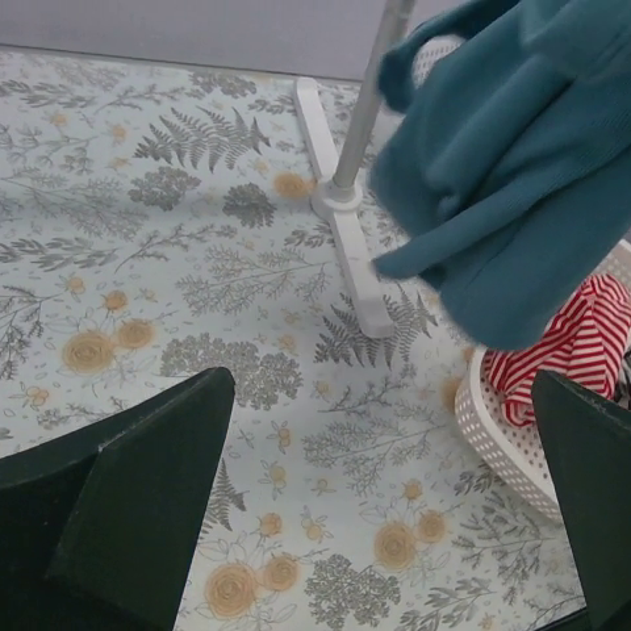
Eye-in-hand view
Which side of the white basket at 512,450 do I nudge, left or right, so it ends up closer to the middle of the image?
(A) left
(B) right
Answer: B
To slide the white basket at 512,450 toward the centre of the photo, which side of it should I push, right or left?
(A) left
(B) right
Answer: B
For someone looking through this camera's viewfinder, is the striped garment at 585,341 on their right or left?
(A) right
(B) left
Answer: A
